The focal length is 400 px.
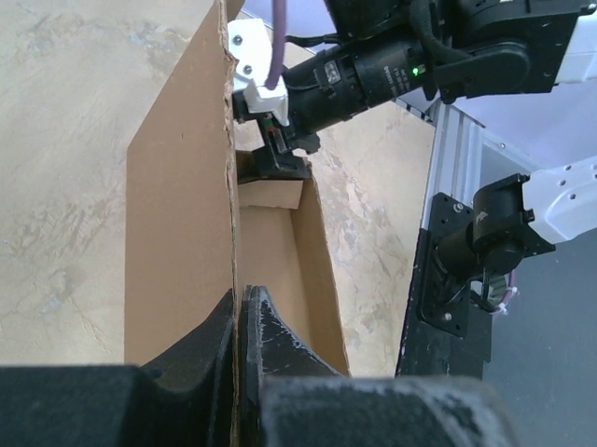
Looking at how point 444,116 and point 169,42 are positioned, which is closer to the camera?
point 169,42

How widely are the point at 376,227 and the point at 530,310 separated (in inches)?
10.07

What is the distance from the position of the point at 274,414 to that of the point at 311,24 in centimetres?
69.7

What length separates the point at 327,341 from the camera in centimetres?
41.9

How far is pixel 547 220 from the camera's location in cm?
40.4

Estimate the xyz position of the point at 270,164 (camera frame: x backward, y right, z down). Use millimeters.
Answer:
(-318, -22, -47)

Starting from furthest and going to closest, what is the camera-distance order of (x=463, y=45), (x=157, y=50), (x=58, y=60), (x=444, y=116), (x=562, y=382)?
(x=444, y=116)
(x=562, y=382)
(x=157, y=50)
(x=58, y=60)
(x=463, y=45)

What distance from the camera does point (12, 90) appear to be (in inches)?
15.78

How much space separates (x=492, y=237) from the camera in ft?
1.445

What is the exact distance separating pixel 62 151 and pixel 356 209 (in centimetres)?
35.2

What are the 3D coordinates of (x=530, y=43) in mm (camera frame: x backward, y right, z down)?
(-261, 145, -113)

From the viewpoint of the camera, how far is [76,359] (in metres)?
0.330

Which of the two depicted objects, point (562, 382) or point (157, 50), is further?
point (562, 382)

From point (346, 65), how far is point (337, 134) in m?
0.277

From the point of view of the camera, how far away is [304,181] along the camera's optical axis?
45.1 centimetres

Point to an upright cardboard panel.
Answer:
(176, 205)

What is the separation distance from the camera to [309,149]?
35.6cm

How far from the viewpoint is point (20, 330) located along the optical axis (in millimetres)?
322
